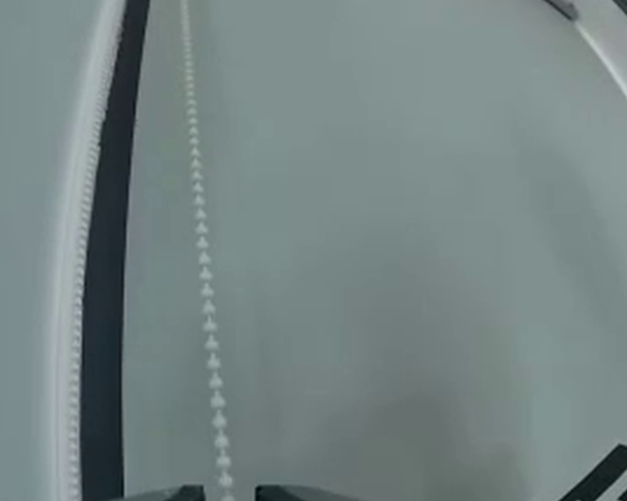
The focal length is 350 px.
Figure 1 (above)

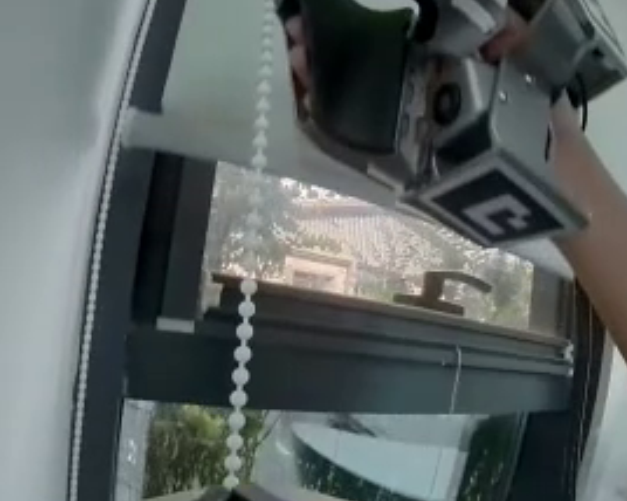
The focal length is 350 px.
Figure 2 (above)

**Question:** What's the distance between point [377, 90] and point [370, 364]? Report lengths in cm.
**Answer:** 27.2 cm.

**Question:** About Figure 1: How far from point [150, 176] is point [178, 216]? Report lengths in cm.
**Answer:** 3.8 cm.

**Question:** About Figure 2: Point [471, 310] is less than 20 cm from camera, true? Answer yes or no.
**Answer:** No.

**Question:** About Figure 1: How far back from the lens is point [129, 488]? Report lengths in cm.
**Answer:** 14.2 cm.

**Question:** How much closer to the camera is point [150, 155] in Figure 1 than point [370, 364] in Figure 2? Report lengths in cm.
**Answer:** 12.5 cm.

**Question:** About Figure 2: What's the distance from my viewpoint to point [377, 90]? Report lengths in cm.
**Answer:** 16.2 cm.

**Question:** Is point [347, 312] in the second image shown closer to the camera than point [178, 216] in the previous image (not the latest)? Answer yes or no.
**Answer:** No.

